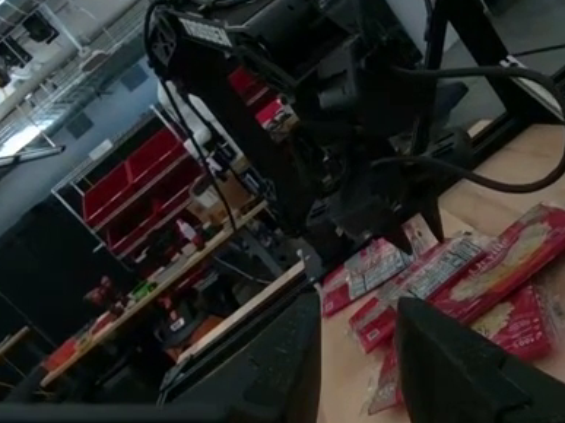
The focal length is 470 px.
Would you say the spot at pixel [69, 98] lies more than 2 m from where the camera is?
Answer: Yes
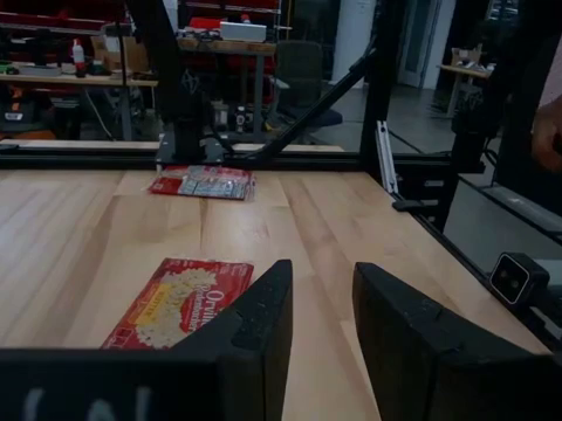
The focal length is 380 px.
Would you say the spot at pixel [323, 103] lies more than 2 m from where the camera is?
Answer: No
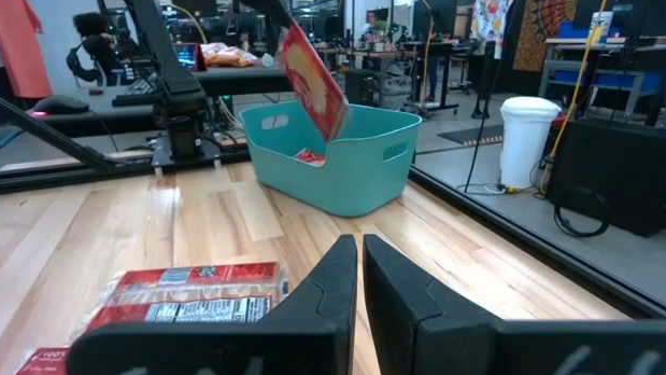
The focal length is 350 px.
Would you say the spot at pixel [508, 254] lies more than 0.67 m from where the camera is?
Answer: No
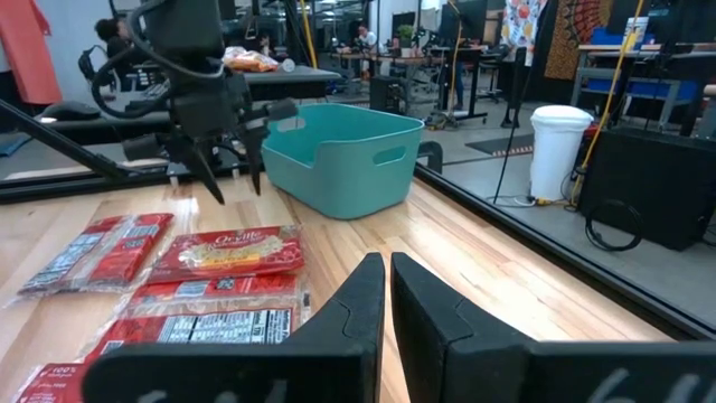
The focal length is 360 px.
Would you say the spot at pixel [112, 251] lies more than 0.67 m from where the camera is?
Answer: No
